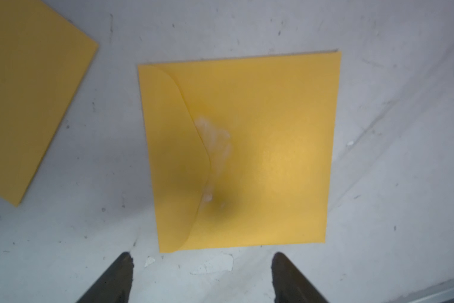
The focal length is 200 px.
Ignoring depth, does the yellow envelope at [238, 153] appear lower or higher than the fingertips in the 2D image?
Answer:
higher
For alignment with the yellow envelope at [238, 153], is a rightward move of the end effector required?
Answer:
yes
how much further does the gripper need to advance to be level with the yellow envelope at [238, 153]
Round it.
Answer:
around 2 in
